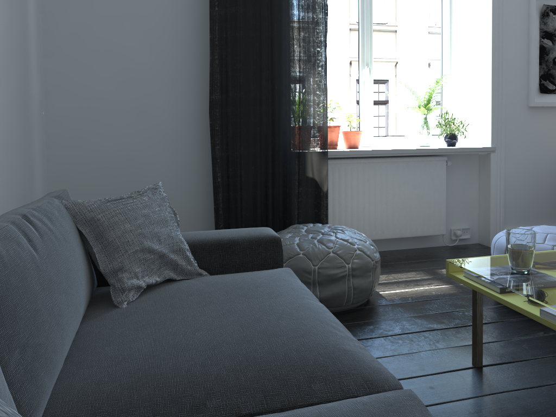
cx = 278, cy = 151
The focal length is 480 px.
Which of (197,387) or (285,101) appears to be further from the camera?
(285,101)

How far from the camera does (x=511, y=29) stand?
366cm

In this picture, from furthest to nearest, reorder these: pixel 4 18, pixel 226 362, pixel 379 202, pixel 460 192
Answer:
1. pixel 460 192
2. pixel 379 202
3. pixel 4 18
4. pixel 226 362

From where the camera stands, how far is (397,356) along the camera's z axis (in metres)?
1.92

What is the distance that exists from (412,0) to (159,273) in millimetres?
3253

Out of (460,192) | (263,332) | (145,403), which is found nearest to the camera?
(145,403)

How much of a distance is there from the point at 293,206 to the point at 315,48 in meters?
1.05

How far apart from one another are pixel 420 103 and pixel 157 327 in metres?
3.03

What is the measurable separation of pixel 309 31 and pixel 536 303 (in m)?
2.15

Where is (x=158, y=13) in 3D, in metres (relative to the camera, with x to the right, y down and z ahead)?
(-0.75, -0.87, 3.03)

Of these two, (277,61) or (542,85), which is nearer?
(277,61)

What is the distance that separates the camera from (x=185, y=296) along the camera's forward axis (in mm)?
1526

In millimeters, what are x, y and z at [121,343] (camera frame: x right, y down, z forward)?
(-392, 484, 1202)

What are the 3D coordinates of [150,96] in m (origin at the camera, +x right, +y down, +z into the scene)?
(-0.81, -0.35, 3.03)

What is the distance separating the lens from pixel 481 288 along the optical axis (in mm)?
1661

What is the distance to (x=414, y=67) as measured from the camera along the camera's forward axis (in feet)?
13.1

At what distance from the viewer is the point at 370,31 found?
12.7 feet

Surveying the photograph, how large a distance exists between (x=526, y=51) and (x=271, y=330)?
3.37 meters

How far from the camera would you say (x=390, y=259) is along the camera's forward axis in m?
3.34

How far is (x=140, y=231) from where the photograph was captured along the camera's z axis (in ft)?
5.28

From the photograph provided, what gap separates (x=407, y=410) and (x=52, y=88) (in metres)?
2.70

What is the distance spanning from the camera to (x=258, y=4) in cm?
303

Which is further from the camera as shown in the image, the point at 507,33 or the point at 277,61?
the point at 507,33
